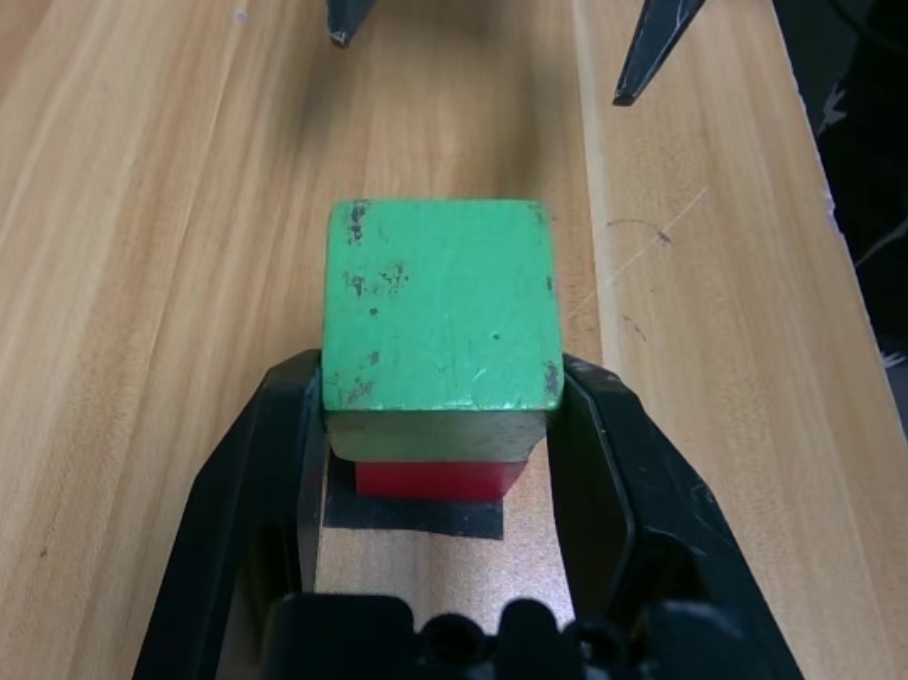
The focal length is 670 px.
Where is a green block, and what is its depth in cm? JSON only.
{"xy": [441, 324], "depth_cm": 11.0}
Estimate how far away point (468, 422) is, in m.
0.111
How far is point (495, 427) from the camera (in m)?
0.114
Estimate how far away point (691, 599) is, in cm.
7.3
